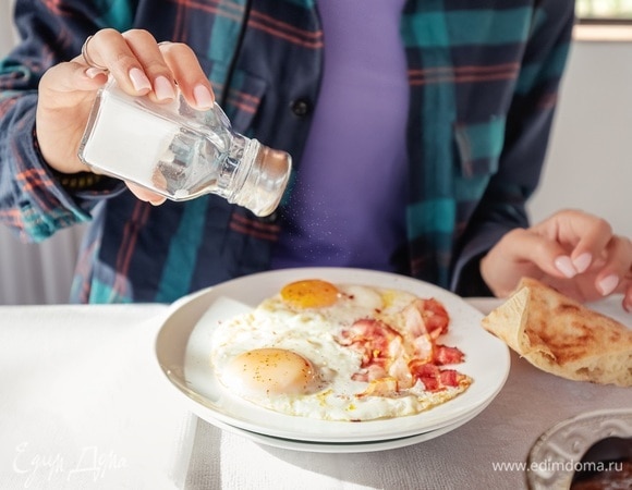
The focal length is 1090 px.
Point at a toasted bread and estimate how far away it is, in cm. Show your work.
Position in the image: (563, 335)
Opposite edges: (499, 306), (631, 366)
Apparent size = sqrt((631 - 499)^2 + (366 - 306)^2) = 145 px
Real size ≈ 9.7 cm
Depth = focal length * real size / apparent size = 1090 * 9.7 / 145 = 72.9 cm
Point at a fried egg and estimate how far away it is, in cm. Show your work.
Position in the image: (315, 353)
Opposite edges: (213, 340), (461, 388)
Apparent size = sqrt((461 - 213)^2 + (388 - 340)^2) = 253 px
Real size ≈ 16.5 cm
Depth = focal length * real size / apparent size = 1090 * 16.5 / 253 = 71.1 cm
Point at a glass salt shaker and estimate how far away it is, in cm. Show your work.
Position in the image: (181, 150)
Opposite edges: (89, 122), (286, 183)
Apparent size = sqrt((286 - 89)^2 + (183 - 122)^2) = 206 px
Real size ≈ 12.5 cm
Depth = focal length * real size / apparent size = 1090 * 12.5 / 206 = 66.1 cm
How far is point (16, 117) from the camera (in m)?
0.805
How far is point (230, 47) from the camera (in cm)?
89.5
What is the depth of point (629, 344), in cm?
71.6
